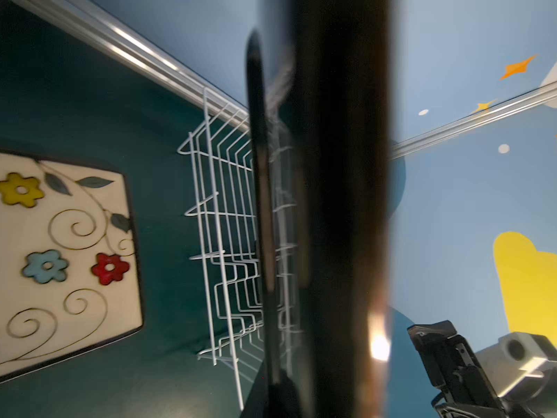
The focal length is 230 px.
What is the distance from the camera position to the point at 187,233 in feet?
1.380

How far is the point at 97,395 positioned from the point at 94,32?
0.402 metres

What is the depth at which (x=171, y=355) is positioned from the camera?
34.9 centimetres

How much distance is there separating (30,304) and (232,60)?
41.9 centimetres

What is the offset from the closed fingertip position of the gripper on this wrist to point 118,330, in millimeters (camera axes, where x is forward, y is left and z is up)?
(203, 204, -82)

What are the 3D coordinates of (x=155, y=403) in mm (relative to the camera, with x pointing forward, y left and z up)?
(315, 172, -254)

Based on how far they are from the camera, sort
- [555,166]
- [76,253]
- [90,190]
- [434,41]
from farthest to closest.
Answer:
[555,166] > [434,41] > [90,190] > [76,253]

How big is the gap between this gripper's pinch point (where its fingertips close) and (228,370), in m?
0.410

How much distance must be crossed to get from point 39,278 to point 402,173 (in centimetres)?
94.4

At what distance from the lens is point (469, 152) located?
74.3cm

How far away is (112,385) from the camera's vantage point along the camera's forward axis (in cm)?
28.4

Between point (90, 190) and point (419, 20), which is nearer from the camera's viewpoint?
point (90, 190)

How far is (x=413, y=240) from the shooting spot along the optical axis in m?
0.804

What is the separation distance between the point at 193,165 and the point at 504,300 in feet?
3.059

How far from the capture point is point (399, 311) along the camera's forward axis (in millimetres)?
802

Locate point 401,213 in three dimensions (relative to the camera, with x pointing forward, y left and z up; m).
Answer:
(0.836, -0.455, -0.019)

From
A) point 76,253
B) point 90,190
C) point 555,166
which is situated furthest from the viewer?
point 555,166

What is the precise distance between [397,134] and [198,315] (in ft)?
2.507

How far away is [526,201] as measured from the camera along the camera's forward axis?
0.653 meters

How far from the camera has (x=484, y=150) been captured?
722 millimetres

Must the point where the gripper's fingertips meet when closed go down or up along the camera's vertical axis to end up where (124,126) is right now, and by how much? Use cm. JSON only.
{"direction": "up", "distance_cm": 17.3}

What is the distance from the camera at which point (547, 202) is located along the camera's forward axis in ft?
2.065

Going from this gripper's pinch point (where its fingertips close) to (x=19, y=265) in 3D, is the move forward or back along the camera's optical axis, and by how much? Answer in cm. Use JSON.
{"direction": "forward", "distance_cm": 15.8}

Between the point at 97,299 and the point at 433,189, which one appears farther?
the point at 433,189

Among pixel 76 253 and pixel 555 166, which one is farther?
pixel 555 166

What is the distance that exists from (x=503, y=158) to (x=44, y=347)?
1076 millimetres

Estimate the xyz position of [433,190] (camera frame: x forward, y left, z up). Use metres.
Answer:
(0.788, -0.541, 0.057)
